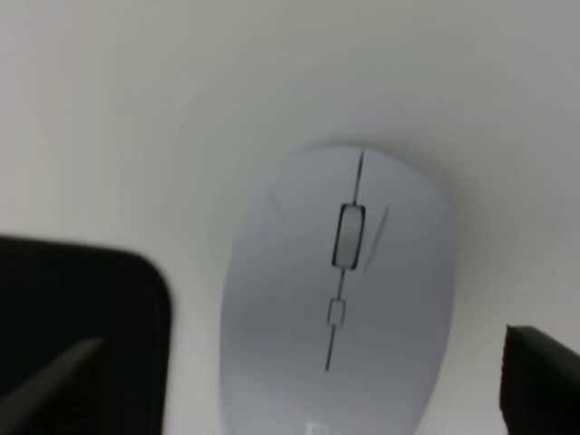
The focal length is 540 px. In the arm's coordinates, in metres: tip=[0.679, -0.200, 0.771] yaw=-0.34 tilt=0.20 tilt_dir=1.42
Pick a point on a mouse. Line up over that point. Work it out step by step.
Mouse: at (337, 294)
Spot straight below the gripper: (308, 300)
Offset right in the image ≈ 0.009 m
Offset up in the image ≈ 0.002 m
Image right, in the arm's axes = (cos(yaw), sin(yaw)) = (cos(-0.34), sin(-0.34)) = (0.943, -0.333)
Image up, in the arm's axes = (-sin(yaw), cos(yaw)) = (0.333, 0.943)
Move = offset right · image right + offset up · image up = 0.009 · (0.943, -0.333) + 0.002 · (0.333, 0.943) = (0.009, -0.001) m
Target = tip + move = (0.679, -0.200) + (0.009, -0.001) = (0.688, -0.201) m
Length of the move = √(0.009² + (-0.001)²) = 0.009 m
Lined up before the move (within 0.02 m)? 0.009 < 0.02, so yes
